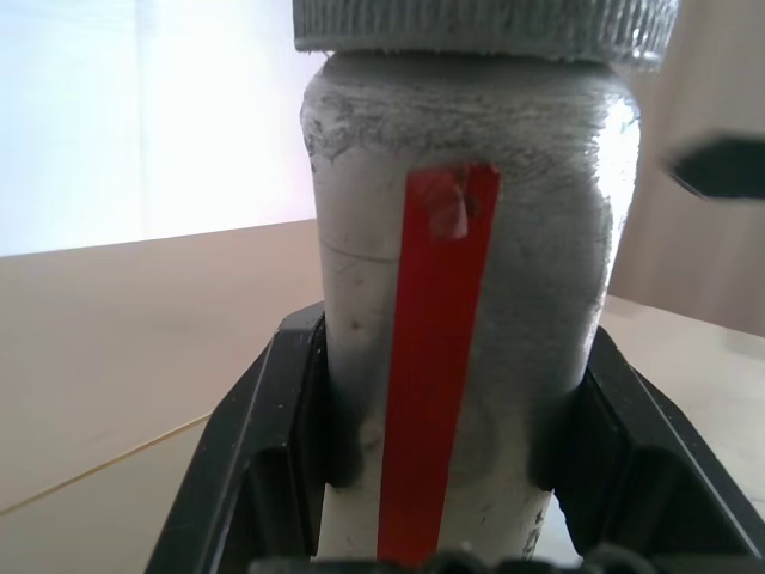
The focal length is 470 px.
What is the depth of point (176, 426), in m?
0.274
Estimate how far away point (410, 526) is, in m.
0.072
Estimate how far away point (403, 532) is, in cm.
7.3
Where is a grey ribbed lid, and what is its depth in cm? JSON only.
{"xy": [582, 18], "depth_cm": 5.2}
